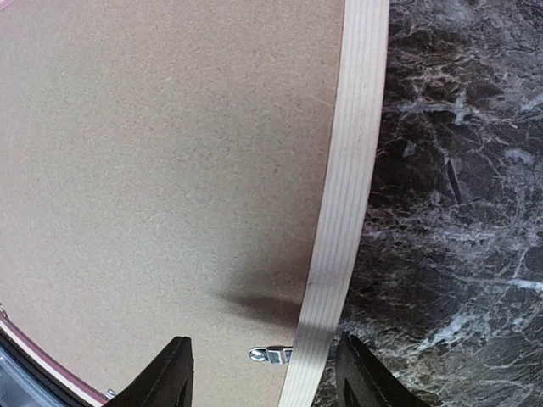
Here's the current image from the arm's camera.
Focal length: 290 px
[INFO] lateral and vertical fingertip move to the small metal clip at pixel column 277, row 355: right by 1 cm, down by 2 cm
